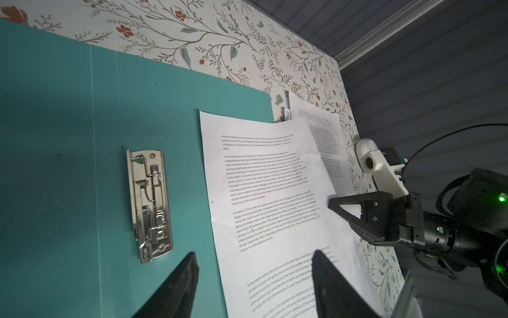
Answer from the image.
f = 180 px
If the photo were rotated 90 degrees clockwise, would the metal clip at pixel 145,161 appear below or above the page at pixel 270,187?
above
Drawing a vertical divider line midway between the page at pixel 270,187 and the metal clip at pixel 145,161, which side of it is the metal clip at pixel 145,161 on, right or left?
left
